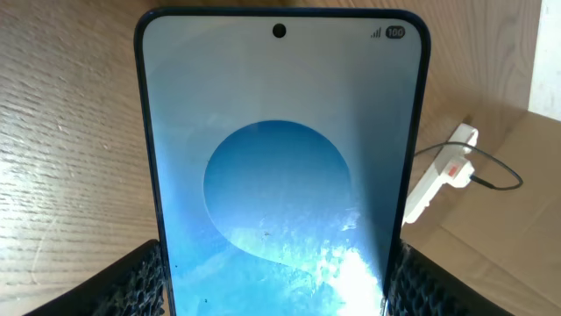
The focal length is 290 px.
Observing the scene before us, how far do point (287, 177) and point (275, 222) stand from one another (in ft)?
0.046

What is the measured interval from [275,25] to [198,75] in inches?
0.87

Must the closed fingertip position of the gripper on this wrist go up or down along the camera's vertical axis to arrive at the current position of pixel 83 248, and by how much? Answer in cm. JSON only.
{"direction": "down", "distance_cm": 2.6}

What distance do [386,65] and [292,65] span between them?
2.3 centimetres

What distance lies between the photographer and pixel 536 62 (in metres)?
0.598

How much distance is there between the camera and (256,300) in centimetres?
9.1

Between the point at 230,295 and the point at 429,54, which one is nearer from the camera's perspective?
the point at 429,54

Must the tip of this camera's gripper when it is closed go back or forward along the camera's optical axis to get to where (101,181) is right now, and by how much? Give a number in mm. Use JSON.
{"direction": "forward", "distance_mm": 74}

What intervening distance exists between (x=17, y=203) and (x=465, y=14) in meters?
0.436

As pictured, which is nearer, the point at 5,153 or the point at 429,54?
the point at 429,54

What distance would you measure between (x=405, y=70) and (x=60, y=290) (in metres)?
0.245

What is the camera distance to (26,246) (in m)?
0.163

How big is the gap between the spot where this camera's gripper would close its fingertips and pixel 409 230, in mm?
679

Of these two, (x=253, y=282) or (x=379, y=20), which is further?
(x=253, y=282)

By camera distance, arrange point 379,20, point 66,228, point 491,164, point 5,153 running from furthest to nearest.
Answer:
point 491,164
point 66,228
point 5,153
point 379,20

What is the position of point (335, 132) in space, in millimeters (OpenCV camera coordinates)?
(14, -7, 74)

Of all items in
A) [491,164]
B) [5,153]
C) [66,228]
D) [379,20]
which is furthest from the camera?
[491,164]

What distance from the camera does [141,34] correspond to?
0.221 ft

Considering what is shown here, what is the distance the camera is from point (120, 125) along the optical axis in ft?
0.524

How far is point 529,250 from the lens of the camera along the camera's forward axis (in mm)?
728

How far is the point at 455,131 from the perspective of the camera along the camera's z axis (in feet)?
1.665

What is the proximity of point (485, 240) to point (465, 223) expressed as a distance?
0.212ft

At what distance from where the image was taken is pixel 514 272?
0.735 metres

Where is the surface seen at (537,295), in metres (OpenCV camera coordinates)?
(0.630, 0.338, 0.698)

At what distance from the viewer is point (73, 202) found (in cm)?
16.6

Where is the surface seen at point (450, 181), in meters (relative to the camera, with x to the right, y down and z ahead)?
(0.291, 0.040, 0.492)

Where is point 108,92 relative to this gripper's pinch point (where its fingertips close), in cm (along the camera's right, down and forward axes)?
(-9.0, -6.8, 5.2)
